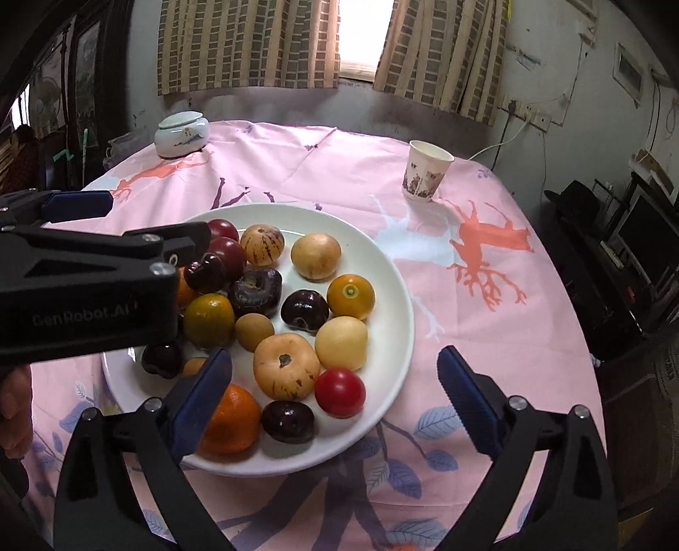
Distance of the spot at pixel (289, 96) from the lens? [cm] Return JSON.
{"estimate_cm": 91.8}
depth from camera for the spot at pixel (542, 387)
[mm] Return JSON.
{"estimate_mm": 171}
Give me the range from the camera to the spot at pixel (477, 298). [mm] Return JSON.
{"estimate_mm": 248}
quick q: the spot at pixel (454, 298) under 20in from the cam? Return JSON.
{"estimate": true}
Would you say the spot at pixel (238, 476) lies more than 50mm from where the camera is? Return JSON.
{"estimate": true}
